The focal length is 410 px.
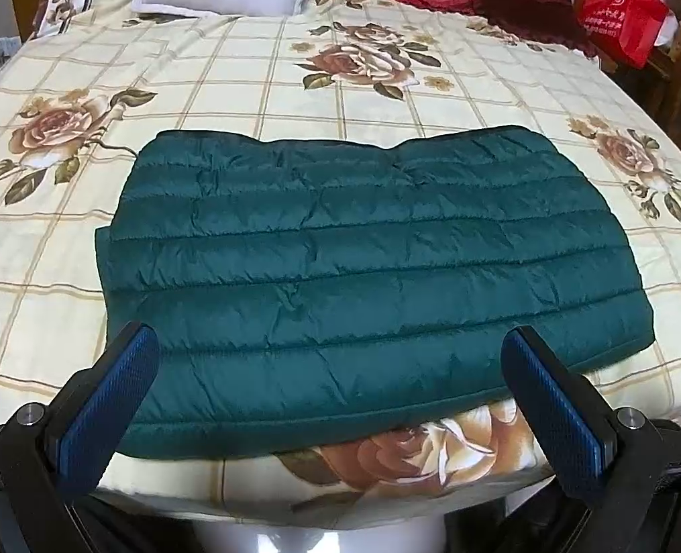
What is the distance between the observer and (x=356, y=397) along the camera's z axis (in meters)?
0.236

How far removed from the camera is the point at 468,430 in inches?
11.29

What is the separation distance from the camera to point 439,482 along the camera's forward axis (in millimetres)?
266

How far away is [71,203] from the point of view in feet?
1.236

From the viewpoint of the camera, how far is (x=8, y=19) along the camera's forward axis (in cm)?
89.1

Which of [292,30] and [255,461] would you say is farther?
[292,30]

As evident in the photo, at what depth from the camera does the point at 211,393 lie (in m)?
0.225

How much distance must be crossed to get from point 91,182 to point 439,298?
388 mm

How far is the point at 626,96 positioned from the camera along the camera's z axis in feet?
2.434

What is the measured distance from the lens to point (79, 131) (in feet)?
1.491

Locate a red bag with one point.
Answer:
[626, 17]

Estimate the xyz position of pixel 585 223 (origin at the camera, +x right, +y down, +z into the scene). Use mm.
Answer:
(225, -41, 331)

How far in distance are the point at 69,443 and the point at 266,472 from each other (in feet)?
0.735

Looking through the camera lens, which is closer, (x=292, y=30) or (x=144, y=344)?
(x=144, y=344)

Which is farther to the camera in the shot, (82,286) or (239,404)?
(82,286)

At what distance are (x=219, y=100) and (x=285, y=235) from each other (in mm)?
349

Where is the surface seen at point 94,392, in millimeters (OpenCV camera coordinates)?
(-51, 26, 75)

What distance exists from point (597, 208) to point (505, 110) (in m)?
0.311

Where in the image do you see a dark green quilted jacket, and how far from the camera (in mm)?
(369,275), 264 mm
